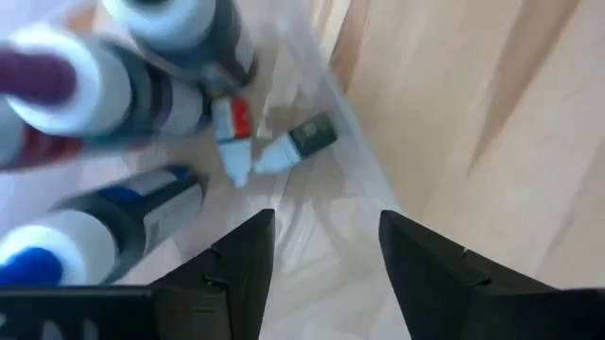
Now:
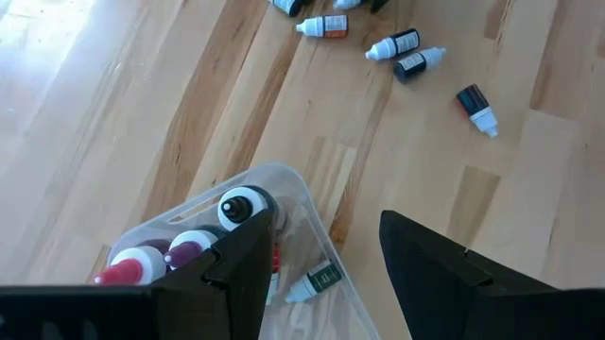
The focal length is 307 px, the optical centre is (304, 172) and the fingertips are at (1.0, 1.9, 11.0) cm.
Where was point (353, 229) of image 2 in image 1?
[359, 72]
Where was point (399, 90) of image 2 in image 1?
out of view
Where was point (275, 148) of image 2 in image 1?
out of view
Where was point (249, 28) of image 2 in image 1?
out of view
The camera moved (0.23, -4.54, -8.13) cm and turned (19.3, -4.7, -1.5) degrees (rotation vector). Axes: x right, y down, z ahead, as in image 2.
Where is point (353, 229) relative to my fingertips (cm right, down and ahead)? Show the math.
In image 1: (359, 72)
Lens distortion: small
Corrected for the turn = (359, 72) rotated by (-19.3, 4.7, 1.5) degrees = (383, 180)
Shift in y = 180 - 229 = -49 px
Pixels from centre = 180 - 172 = 8 px
Depth = (focal length * move down - pixels from centre * move ahead) / shift = (307 * (-4.54) - 8 * (-8.13)) / (-49) = (-1393.78 - (-65.04)) / (-49) = -1328.74 / (-49) = 27.1 cm
Right of the camera = (x - centre x) * depth / focal length = (353 - 304) * 27.1 / 307 = 4.3 cm
Down from the camera = (y - centre y) * depth / focal length = (229 - 172) * 27.1 / 307 = 5.0 cm
Offset = (right, down, depth) - fingertips = (4.3, 5.0, 27.1) - (1.0, 1.9, 11.0) = (3.3, 3.1, 16.1) cm
If I closed now, would that point be between the fingertips? no
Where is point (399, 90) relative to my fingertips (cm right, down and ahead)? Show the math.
In image 1: out of view, so can't triangulate
Depth by eye: about 28.7 cm
Right of the camera = (x - centre x) * depth / focal length = (399 - 304) * 28.7 / 307 = 8.9 cm
Down from the camera = (y - centre y) * depth / focal length = (90 - 172) * 28.7 / 307 = -7.7 cm
Offset = (right, down, depth) - fingertips = (8.9, -7.7, 28.7) - (1.0, 1.9, 11.0) = (7.9, -9.6, 17.7) cm
If I closed now, would that point be between the fingertips? no
